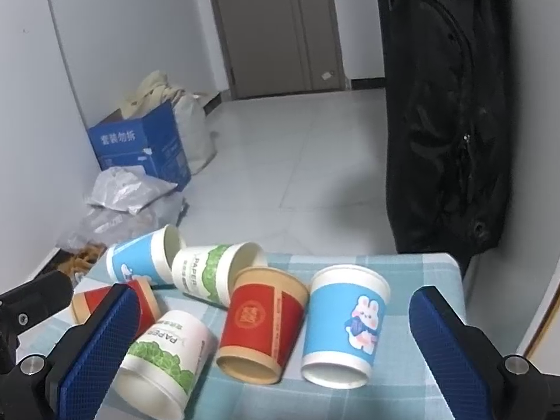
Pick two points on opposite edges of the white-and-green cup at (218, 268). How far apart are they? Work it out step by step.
Physical span ≈ 6.1 cm
Endpoints: (217, 245), (222, 306)
Span in the image = √((222 - 217)² + (306 - 245)²) = 61 px
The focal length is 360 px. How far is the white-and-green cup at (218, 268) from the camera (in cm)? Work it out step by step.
Depth = focal length · physical span / span in the image = 360 · 6.1 / 61 = 36.0 cm
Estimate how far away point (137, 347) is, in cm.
25.2
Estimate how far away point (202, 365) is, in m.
0.277
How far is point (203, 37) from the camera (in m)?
2.469
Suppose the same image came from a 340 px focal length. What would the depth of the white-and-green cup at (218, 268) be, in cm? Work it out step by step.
Depth = focal length · physical span / span in the image = 340 · 6.1 / 61 = 34.0 cm
